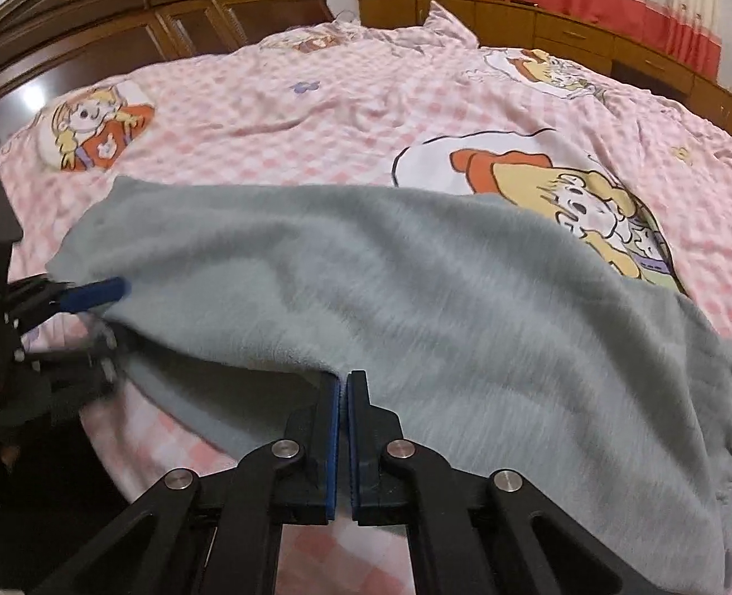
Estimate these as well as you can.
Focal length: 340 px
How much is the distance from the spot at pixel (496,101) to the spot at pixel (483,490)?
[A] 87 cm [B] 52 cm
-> B
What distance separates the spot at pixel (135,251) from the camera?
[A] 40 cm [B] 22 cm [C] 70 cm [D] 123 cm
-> B
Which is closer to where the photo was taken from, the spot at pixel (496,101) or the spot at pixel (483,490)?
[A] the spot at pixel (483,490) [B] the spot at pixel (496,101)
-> A
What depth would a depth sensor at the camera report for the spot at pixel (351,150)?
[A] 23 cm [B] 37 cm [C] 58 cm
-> B
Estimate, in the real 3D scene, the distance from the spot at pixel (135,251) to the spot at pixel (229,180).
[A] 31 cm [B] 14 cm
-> B
